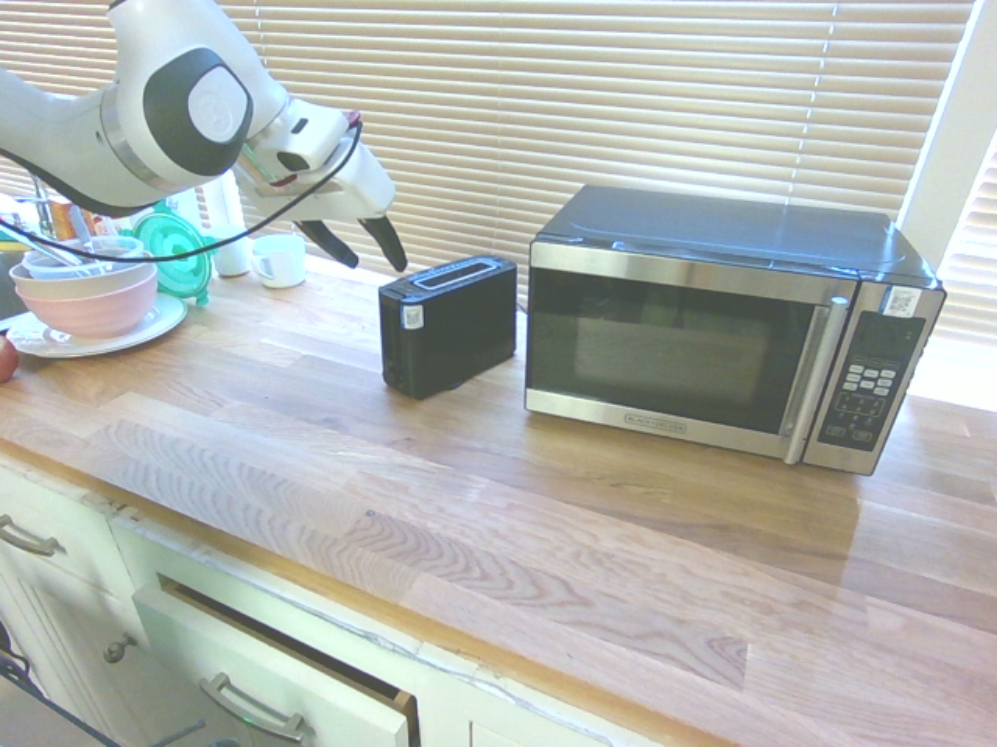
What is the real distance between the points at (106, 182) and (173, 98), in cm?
10.5
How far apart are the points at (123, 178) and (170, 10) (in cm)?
13.8
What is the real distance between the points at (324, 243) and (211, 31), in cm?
26.7
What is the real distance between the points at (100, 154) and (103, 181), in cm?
2.5
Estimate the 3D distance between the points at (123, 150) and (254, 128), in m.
0.121
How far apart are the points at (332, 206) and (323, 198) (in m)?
0.012
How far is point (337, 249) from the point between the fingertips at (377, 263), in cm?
5.2
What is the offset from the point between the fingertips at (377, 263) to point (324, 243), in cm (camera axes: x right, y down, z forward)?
-6.2, -2.2, -1.4
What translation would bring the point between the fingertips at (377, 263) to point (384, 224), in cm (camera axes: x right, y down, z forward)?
2.2, -2.9, -7.9
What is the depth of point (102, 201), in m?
0.531
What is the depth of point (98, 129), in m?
0.484
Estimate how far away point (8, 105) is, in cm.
46.5
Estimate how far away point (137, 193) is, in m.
0.524
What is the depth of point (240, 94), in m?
0.513
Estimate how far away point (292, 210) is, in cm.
69.5
